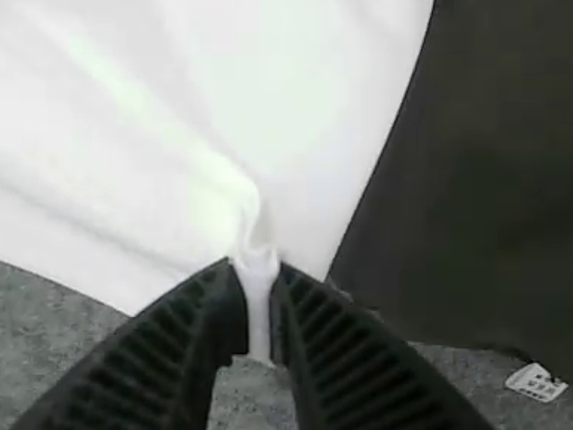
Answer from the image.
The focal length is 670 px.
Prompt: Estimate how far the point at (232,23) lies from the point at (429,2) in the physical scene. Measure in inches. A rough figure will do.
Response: Approximately 2 in.

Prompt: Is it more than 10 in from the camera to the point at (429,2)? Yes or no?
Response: no

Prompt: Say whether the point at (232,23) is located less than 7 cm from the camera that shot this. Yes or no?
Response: no

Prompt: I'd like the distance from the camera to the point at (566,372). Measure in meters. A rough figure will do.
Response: Roughly 0.18 m from the viewpoint.

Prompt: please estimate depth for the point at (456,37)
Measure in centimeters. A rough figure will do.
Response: Depth: 15 cm.

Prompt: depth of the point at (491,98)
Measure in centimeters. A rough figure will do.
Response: The point at (491,98) sits about 15 cm away.

